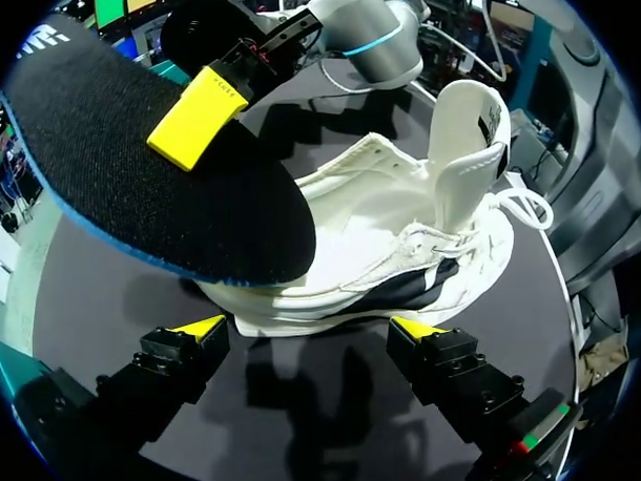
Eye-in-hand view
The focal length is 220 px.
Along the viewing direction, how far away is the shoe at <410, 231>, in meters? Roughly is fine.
0.09 m.
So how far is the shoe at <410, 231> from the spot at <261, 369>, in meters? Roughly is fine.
0.15 m.
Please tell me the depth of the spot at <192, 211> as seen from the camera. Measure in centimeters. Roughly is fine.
7 cm.
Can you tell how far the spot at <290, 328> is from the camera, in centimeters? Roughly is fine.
16 cm.
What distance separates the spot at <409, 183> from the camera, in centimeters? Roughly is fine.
14 cm.
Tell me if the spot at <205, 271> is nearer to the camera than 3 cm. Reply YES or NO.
NO.
